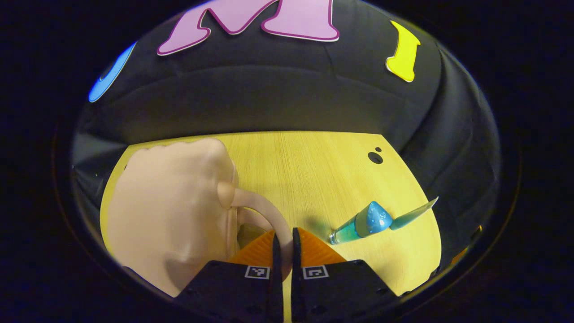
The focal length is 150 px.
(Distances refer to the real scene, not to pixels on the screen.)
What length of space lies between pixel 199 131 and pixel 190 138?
43 millimetres

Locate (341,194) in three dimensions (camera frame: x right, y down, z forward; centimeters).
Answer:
(11.2, 6.9, 27.1)

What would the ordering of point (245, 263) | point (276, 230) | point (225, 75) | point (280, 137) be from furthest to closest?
point (280, 137), point (225, 75), point (276, 230), point (245, 263)

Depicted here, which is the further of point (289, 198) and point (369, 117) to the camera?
point (369, 117)

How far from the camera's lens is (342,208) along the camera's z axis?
251mm

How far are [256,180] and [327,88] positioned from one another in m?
0.27

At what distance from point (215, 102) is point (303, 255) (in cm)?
33.6

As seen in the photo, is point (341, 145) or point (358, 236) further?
point (341, 145)

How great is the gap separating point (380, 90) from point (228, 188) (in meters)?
0.41

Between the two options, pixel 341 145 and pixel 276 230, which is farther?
pixel 341 145

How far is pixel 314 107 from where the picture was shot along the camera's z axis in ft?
1.03

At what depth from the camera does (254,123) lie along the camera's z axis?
333 mm

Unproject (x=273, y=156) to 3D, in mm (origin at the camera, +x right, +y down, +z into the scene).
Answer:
(-30, -20, 319)

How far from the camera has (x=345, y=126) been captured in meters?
0.38

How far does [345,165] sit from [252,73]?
0.30 meters

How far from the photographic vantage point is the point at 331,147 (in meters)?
0.36

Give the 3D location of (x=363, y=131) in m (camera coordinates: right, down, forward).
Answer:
(0.248, -0.120, 0.405)

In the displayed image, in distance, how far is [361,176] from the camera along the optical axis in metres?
0.30

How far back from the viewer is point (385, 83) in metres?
0.25

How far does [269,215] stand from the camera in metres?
0.12

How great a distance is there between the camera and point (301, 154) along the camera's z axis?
32.9 centimetres

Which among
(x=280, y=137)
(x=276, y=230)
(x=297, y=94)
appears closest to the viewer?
(x=276, y=230)

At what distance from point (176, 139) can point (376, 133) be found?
628 mm
